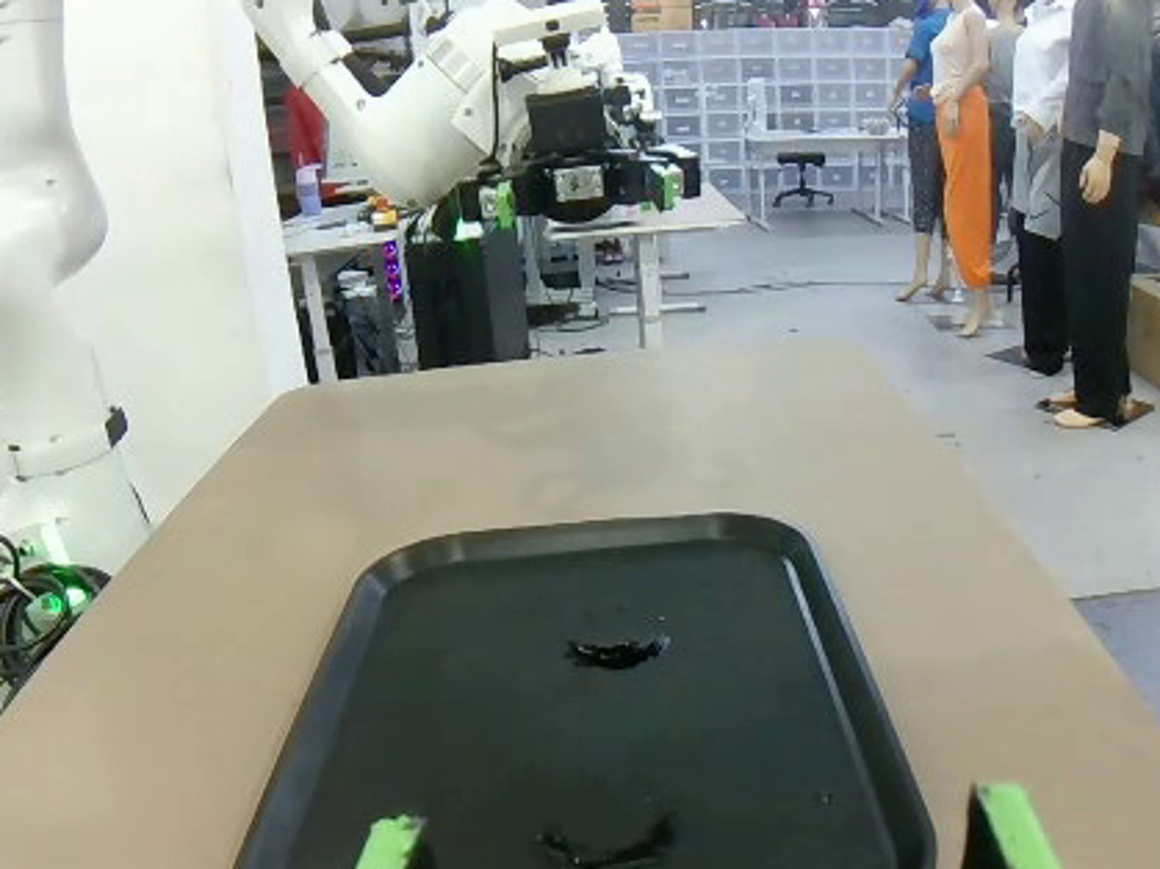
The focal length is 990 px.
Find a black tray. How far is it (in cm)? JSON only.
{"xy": [737, 756], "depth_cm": 41.2}
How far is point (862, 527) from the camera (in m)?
0.60
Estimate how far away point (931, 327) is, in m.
4.12
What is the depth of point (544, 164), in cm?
61.3
